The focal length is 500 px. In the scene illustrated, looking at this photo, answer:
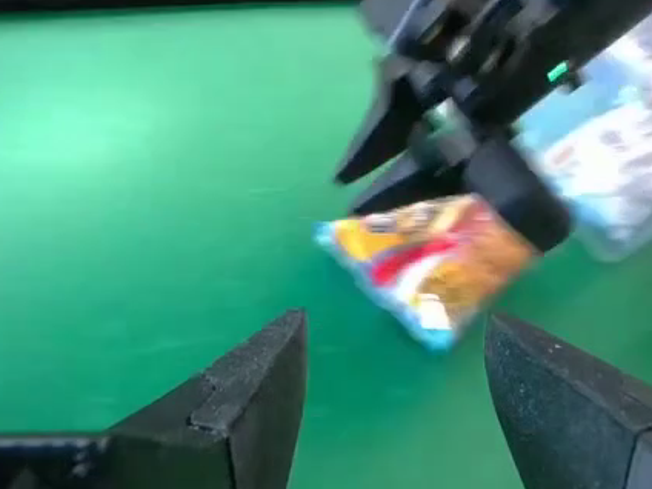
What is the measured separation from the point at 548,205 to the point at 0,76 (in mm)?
421

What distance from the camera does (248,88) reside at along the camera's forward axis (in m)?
0.46

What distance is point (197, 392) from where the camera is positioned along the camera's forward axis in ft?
0.23

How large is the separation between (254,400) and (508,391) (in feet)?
0.16

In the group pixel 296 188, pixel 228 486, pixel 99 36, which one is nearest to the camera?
pixel 228 486

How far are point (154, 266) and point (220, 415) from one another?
275 millimetres

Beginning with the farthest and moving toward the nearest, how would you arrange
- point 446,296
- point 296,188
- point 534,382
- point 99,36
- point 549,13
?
point 99,36 → point 296,188 → point 446,296 → point 549,13 → point 534,382

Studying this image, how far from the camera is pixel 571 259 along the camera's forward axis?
1.313 ft

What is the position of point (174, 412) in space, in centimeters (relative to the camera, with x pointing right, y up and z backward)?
(-1.9, -2.1, -6.3)

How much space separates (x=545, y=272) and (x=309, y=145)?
0.22 meters

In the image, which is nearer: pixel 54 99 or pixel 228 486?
pixel 228 486

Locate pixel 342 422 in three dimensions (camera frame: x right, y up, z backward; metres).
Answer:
(0.009, -0.100, -0.279)

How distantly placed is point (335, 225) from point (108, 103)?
222mm

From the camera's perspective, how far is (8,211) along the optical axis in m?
0.33

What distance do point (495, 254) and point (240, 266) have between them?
16.7 centimetres

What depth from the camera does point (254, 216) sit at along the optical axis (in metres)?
0.36

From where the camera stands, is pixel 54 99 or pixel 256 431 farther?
pixel 54 99

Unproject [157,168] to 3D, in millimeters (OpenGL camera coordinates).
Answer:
(-124, 56, -373)

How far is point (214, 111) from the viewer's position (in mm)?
427

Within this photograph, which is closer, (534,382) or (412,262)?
(534,382)

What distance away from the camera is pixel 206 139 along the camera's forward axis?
0.40 m

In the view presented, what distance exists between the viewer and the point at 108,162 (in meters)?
0.37

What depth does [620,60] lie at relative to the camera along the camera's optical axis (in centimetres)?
33.4
